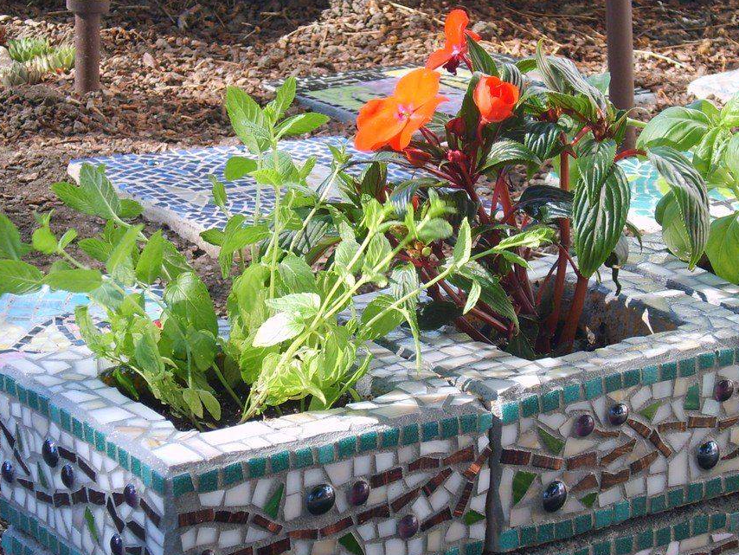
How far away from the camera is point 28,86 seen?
6.63 m

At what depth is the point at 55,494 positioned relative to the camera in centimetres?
254

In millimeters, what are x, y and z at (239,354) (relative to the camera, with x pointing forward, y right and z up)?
(2590, -208, -123)

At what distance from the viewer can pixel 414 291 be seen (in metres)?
2.48

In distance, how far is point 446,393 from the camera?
8.25ft

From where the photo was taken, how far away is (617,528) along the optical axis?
2.69 meters

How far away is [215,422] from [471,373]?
1.36 ft

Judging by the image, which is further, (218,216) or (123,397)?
(218,216)

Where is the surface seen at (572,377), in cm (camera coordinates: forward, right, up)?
(257, 32, -16)

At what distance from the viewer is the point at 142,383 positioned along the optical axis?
261 cm

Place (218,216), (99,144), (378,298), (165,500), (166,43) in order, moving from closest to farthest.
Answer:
(165,500) < (378,298) < (218,216) < (99,144) < (166,43)

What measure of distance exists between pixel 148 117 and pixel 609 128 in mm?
3873

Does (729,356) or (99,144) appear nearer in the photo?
(729,356)

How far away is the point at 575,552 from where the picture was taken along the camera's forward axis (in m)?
2.63

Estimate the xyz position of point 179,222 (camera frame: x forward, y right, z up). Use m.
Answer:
(5.05, -0.59, 0.17)

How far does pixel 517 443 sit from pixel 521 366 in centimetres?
15

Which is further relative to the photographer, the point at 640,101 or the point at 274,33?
the point at 274,33

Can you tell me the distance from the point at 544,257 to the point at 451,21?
1063mm

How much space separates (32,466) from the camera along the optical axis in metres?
2.60

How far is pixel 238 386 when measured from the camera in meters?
2.67

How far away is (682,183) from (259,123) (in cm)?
71

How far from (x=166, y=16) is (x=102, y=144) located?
6.44 ft

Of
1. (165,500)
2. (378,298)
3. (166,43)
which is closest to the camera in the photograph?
(165,500)
